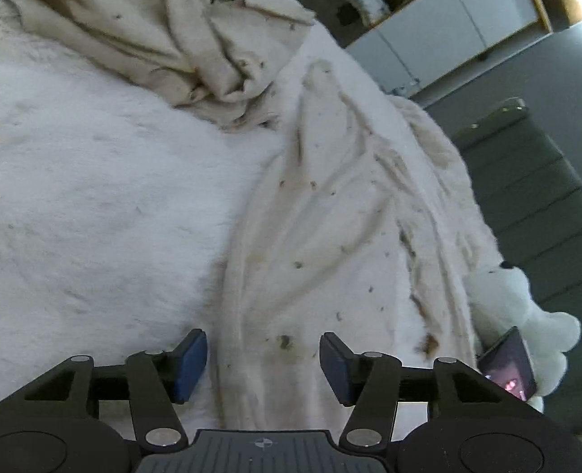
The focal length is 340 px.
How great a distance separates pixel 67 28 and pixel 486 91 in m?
2.318

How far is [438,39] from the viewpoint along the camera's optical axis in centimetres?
172.7

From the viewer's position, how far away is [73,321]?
9.8 centimetres

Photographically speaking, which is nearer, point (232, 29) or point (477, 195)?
point (232, 29)

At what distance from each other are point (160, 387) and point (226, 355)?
0.066m

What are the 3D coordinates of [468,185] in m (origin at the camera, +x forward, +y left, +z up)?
(1.220, -0.714, 0.214)

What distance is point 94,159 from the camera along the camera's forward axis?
135mm

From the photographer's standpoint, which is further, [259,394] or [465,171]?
[465,171]

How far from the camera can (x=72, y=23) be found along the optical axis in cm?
14.5

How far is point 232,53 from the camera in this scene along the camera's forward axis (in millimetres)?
212

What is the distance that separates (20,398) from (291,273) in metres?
0.164

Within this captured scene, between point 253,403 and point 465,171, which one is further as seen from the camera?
point 465,171

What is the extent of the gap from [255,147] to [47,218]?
17.8cm

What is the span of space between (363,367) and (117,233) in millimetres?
110

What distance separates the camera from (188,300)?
5.71 inches

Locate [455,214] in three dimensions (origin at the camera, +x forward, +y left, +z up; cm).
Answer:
(107.3, -56.8, 8.2)

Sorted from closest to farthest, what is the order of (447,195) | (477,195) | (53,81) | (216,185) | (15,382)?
(15,382) < (53,81) < (216,185) < (447,195) < (477,195)

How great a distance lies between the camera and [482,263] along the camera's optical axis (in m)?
0.967

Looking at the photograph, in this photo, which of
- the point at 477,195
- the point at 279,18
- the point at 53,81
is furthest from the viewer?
the point at 477,195

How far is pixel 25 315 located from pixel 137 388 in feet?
0.173

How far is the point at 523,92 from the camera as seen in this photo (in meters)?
1.584

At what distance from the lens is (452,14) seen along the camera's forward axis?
158.4 centimetres

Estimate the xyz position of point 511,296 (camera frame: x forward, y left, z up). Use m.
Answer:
(0.706, -0.555, -0.137)
